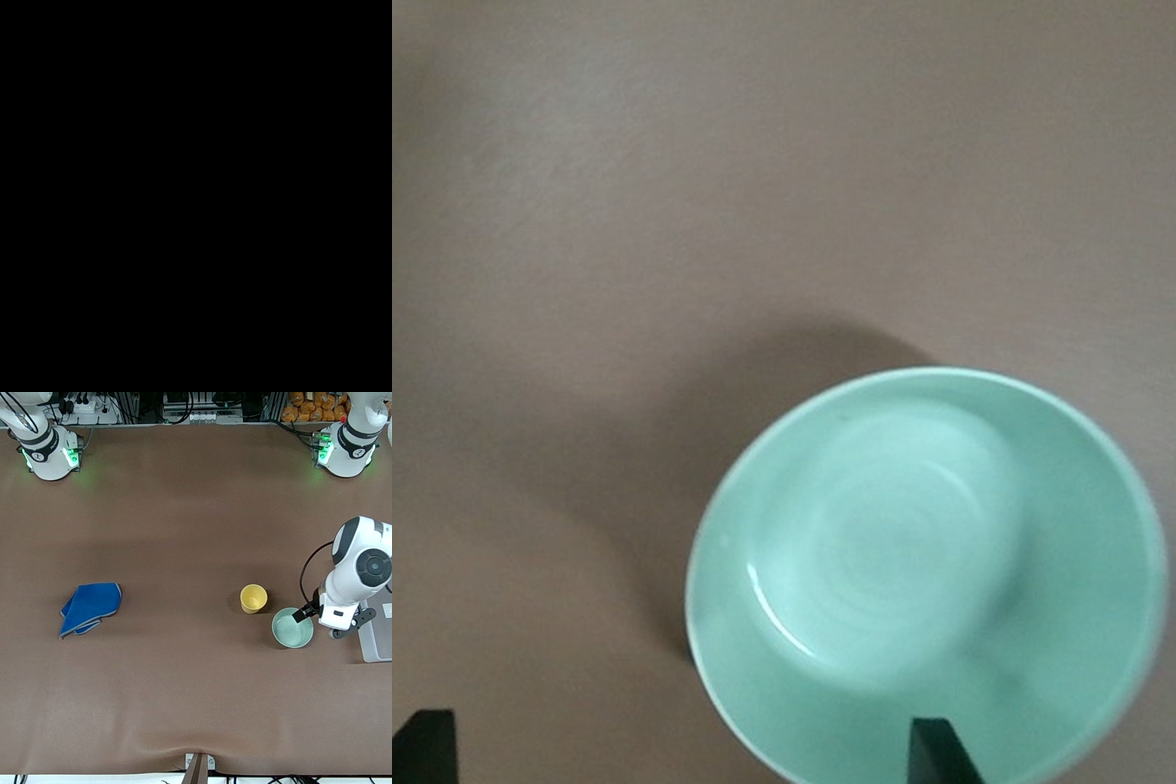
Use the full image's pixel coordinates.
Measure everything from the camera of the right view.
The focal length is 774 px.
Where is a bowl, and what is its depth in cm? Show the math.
Location: (926, 580)
Edges: (688, 619), (1167, 558)
Span in the image = sqrt((1167 - 688)^2 + (619 - 558)^2) = 483 px
True span ≈ 12.7 cm
Depth = focal length * true span / span in the image = 774 * 12.7 / 483 = 20.4 cm
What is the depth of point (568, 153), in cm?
20.6
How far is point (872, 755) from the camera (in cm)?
21.1
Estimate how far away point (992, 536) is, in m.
0.223
